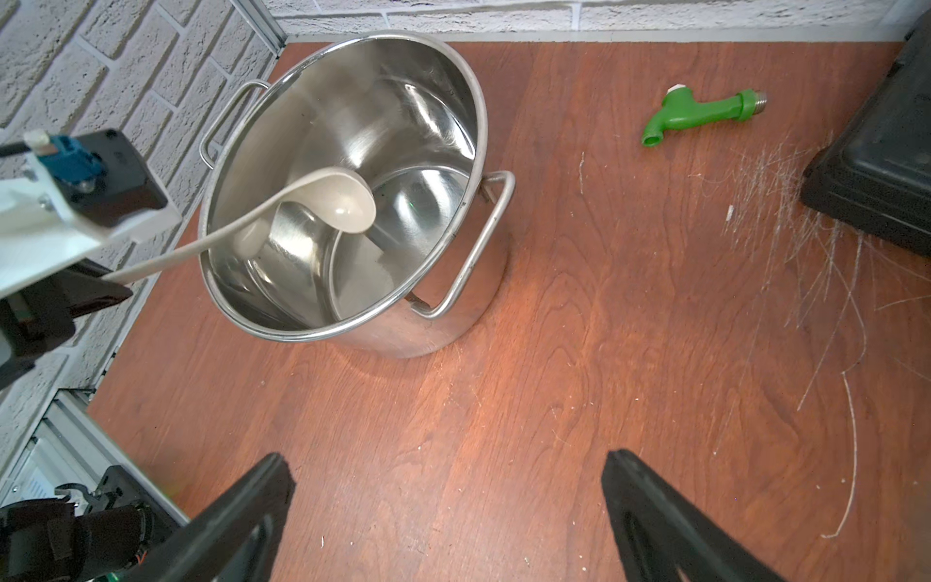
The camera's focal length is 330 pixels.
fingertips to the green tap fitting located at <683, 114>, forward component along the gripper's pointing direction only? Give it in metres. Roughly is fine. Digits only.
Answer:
0.32
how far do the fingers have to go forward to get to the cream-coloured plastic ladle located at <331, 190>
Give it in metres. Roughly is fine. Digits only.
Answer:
0.25
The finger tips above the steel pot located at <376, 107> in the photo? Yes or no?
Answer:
no
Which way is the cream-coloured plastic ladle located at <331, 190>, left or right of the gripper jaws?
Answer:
left
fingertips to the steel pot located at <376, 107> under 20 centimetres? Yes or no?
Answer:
no
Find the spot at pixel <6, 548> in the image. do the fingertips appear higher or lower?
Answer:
higher
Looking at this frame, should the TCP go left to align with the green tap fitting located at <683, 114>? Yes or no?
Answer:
no
